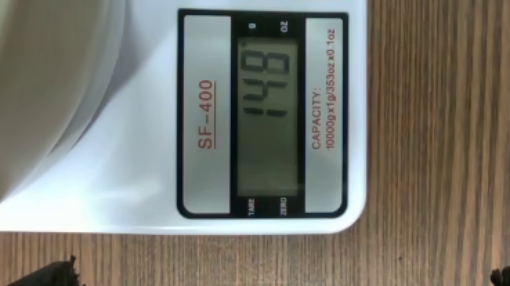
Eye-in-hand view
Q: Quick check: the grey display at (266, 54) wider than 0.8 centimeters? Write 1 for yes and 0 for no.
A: 1
